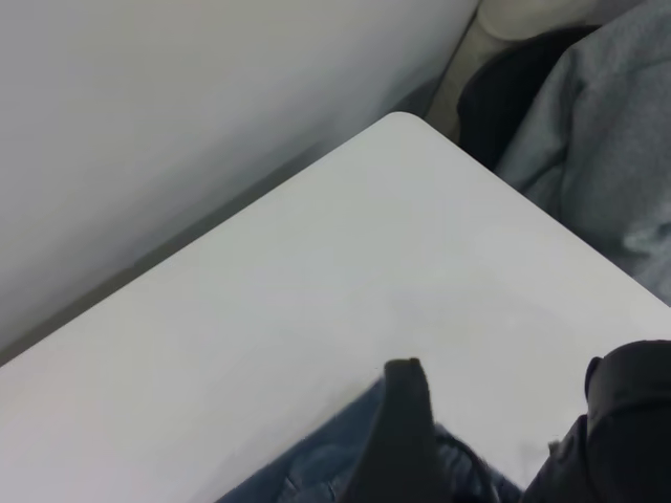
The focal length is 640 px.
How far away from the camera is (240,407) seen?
1.520ft

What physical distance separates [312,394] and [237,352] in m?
0.07

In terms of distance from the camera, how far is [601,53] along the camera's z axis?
76.1 cm

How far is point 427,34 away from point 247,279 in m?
0.53

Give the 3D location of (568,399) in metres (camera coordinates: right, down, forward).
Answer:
(0.187, 0.117, 0.537)

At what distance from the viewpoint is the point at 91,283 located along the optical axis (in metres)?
0.65

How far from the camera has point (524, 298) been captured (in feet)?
1.98

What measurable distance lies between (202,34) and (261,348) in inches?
9.77

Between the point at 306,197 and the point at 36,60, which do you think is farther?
the point at 306,197

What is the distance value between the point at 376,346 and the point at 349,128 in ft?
1.56

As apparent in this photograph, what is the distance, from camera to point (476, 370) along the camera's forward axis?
1.753 feet

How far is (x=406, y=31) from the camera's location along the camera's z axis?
2.736 feet

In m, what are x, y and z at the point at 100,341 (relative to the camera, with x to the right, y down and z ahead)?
(-0.178, 0.060, 0.476)

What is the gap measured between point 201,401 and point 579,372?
321 mm

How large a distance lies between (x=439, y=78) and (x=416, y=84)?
0.330 ft

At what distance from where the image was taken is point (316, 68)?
0.70 m

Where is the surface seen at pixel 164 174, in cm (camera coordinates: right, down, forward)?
(-16.8, -8.0, 60.8)

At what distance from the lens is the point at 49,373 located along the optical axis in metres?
0.45

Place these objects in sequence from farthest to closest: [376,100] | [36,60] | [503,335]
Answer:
[376,100] > [503,335] > [36,60]

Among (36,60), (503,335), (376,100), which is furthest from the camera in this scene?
(376,100)

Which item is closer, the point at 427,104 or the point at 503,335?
the point at 503,335

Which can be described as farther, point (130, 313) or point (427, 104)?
point (427, 104)

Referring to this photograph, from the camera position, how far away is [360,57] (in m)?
0.78
